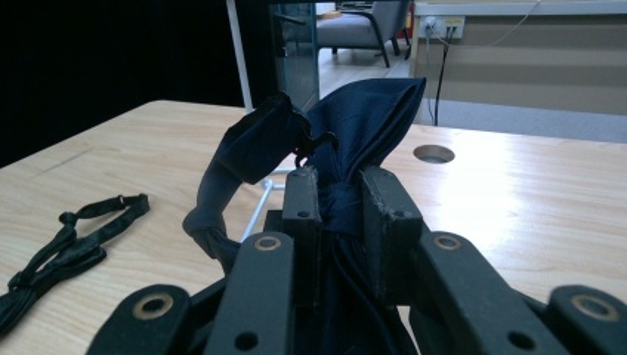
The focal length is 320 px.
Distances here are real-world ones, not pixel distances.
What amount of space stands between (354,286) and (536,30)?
1.462 m

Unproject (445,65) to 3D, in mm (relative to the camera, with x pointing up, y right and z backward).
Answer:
(465, 555, -1335)

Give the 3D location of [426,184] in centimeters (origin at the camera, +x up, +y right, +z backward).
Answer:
(-0.8, 12.3, -34.7)

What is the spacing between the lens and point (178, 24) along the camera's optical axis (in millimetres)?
1333

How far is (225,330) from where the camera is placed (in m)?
0.048

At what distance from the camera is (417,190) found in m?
0.339

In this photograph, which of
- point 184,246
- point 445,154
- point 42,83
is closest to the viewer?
point 184,246

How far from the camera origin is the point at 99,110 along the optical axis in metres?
1.196

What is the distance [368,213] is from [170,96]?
1.573 meters

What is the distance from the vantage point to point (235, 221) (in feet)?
1.036

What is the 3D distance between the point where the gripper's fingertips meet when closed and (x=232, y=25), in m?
0.186

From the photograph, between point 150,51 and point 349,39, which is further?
point 349,39

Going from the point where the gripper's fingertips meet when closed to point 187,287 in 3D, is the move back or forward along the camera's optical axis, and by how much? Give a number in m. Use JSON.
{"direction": "forward", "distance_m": 0.139}

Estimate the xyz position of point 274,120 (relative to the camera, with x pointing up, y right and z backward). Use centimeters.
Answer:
(1.9, -1.3, -10.7)

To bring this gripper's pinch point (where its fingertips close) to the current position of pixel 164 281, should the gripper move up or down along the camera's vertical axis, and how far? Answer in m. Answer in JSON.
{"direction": "down", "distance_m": 0.078}

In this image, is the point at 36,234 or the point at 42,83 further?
the point at 42,83

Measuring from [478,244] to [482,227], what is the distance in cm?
2.5

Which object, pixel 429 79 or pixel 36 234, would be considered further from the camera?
pixel 429 79

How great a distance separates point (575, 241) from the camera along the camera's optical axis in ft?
0.867

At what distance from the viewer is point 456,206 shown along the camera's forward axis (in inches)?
12.29

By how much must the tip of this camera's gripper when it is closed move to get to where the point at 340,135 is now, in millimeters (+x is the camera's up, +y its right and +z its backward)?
(22, 1, -3)

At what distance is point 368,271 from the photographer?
8.6 cm

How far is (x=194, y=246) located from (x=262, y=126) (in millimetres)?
219

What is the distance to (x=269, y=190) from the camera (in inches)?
13.79

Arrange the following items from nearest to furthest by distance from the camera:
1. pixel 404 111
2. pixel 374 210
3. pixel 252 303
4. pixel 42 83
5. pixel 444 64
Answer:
pixel 252 303, pixel 374 210, pixel 404 111, pixel 42 83, pixel 444 64

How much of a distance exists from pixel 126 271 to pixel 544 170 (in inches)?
16.97

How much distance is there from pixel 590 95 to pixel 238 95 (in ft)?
4.601
